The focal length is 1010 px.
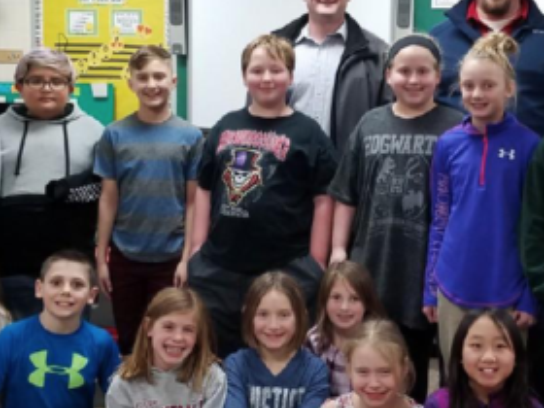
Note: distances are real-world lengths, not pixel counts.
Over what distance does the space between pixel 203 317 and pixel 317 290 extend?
37 cm

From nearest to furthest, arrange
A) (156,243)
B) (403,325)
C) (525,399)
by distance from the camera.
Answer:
(525,399), (403,325), (156,243)

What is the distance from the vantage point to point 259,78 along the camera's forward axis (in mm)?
2812

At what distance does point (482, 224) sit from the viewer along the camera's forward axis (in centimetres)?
240

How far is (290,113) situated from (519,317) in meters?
0.91

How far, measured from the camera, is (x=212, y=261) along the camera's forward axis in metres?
2.88

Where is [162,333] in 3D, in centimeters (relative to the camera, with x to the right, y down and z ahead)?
(-26, 31, 247)

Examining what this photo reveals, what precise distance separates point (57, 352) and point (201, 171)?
0.66 m

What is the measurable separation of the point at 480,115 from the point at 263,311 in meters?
0.72

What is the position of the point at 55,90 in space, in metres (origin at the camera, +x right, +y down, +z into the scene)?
(-0.67, -0.36, 3.18)

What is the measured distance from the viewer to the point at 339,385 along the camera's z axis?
2.51m

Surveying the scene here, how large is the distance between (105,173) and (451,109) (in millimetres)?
1126

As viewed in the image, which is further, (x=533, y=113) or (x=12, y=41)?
(x=12, y=41)

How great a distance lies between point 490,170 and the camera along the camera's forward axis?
7.91 feet

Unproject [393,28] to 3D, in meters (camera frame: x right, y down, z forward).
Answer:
(0.80, -1.16, 6.58)

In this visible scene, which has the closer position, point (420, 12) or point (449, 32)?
point (449, 32)

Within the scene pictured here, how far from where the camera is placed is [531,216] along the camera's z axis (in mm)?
2314

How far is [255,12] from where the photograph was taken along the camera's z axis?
6.82 metres

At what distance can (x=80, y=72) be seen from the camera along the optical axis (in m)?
7.40

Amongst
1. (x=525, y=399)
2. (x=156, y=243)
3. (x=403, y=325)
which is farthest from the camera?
(x=156, y=243)

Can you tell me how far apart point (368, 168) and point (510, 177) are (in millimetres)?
407

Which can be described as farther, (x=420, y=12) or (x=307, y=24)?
(x=420, y=12)

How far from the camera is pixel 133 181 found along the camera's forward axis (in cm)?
314
